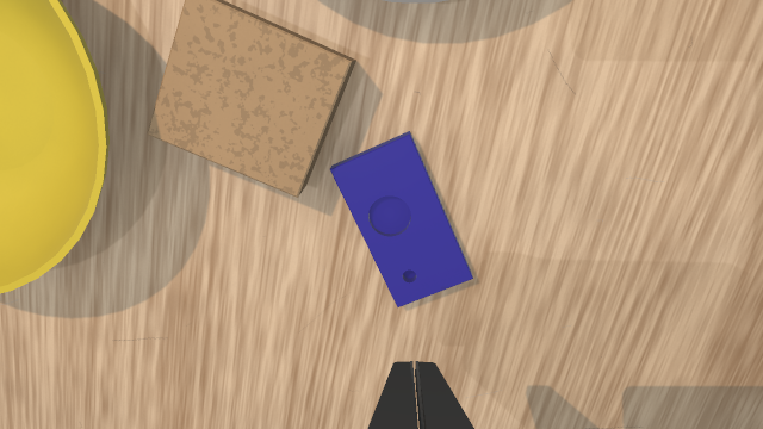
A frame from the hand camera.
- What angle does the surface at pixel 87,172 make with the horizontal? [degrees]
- 47 degrees
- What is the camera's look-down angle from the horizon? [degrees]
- 72 degrees
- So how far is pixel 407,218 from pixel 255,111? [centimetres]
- 8 cm
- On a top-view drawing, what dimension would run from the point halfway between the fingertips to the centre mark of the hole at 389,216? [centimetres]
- 1 cm
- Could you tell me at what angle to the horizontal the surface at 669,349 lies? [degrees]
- 0 degrees
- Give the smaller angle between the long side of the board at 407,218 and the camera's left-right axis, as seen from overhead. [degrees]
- 66 degrees
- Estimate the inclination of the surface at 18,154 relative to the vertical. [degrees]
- 90 degrees
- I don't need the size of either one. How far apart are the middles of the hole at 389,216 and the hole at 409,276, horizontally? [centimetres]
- 3 cm
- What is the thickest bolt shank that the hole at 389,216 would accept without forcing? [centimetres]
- 2 cm
